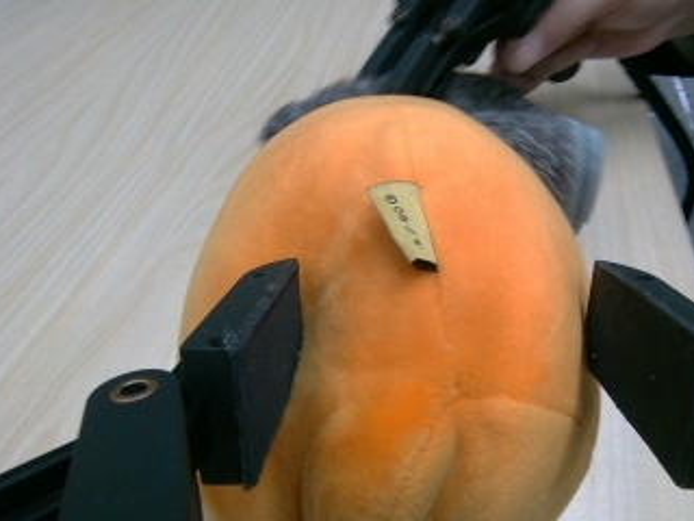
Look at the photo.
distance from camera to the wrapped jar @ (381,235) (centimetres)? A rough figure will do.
No wrapped jar in view, so I can't say.
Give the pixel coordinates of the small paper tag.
(404,222)
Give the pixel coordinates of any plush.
(400,348)
